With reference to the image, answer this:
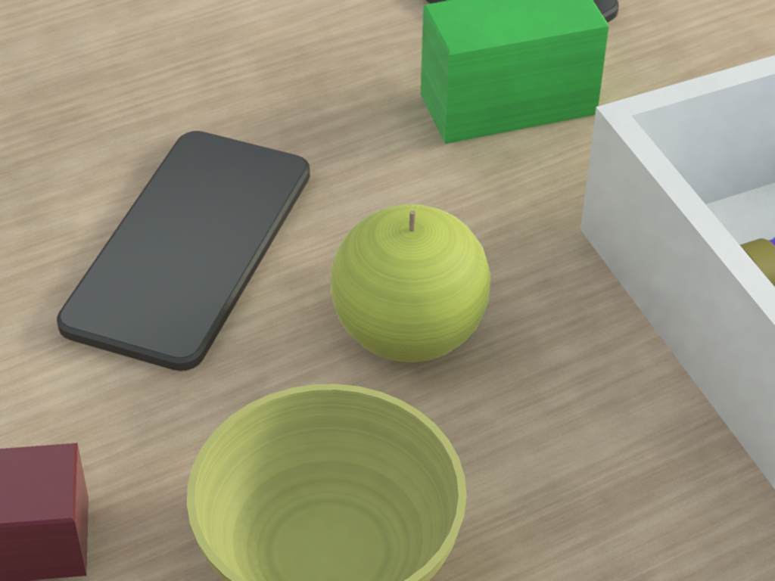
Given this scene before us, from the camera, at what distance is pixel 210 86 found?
0.852 meters

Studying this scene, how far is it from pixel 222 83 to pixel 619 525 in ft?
1.082

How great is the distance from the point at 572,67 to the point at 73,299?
268 millimetres

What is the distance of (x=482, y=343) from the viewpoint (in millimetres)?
730

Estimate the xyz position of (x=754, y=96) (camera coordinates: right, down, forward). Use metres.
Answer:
(0.167, -0.088, 0.749)

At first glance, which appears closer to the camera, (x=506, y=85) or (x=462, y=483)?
(x=462, y=483)

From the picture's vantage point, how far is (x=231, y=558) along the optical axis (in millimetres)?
631

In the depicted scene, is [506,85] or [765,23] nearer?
[506,85]

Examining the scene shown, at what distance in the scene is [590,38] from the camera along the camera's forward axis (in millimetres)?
800

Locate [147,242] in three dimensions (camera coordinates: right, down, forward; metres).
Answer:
(-0.111, -0.022, 0.760)

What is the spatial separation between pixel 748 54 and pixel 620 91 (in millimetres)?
78

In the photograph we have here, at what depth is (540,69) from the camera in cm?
80.5

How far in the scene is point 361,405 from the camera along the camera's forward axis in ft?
2.156

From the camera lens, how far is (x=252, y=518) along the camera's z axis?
2.141 feet

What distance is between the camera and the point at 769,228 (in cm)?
77.8

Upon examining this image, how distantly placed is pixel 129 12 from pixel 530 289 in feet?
0.955

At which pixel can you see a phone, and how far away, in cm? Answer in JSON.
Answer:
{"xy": [185, 251], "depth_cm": 75.6}
